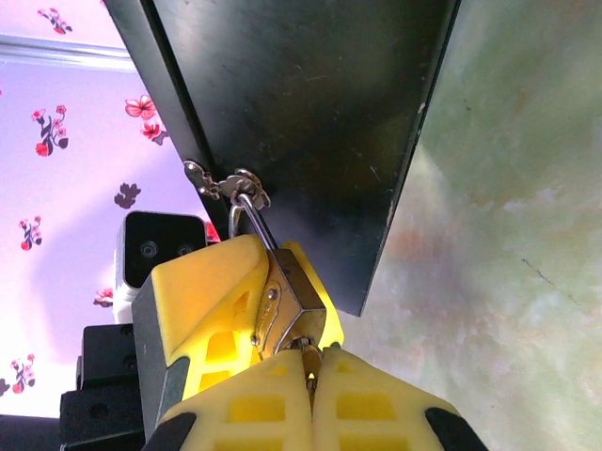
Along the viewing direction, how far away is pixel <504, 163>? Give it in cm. I'd estimate 20.5 cm.
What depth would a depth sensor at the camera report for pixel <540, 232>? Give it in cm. It's about 17.7 cm away.
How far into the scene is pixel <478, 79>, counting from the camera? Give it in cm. The depth is 23.1 cm.
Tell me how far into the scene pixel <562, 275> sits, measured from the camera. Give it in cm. I'd say 16.3 cm.
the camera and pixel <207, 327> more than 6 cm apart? yes
